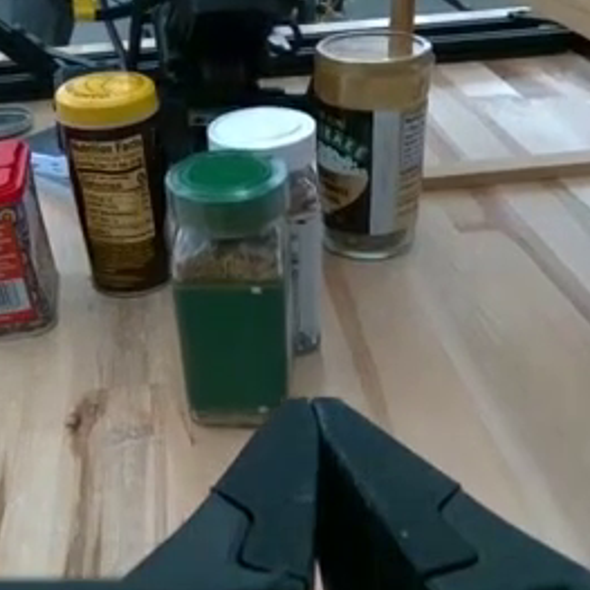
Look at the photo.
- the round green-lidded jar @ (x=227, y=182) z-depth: 26.7 cm
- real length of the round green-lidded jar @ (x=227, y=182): 11.0 cm
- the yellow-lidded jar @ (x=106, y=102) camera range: 33.6 cm
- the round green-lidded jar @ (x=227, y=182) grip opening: 4.3 cm
